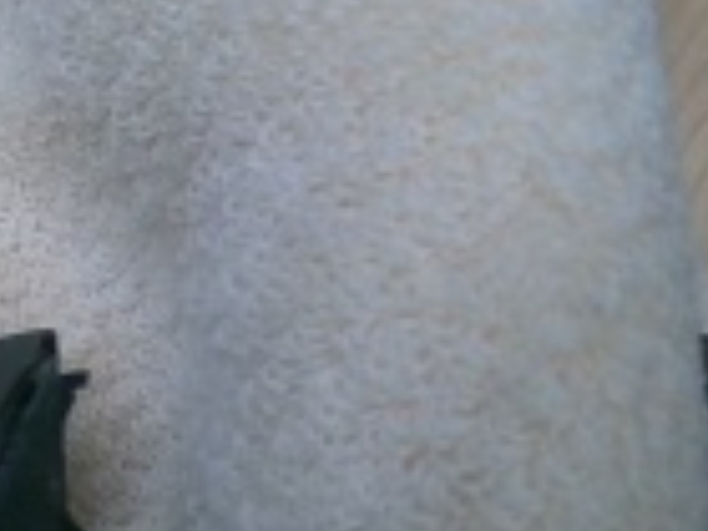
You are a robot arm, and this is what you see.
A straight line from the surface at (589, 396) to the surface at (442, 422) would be 0.011 m long.
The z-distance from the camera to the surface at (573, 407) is 0.084 m.
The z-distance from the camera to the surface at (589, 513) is 0.081 m.
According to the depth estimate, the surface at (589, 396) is 0.085 m from the camera.
